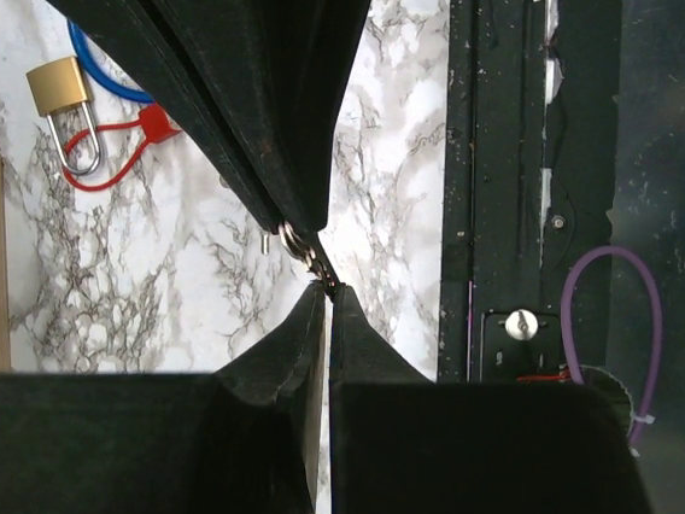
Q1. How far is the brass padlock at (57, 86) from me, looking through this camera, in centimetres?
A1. 46 centimetres.

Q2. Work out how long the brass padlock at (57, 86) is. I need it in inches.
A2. 4 inches.

